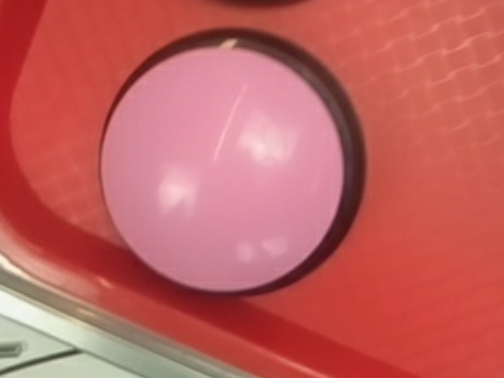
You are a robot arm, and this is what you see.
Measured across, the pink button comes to 75 mm.
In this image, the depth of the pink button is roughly 161 mm.
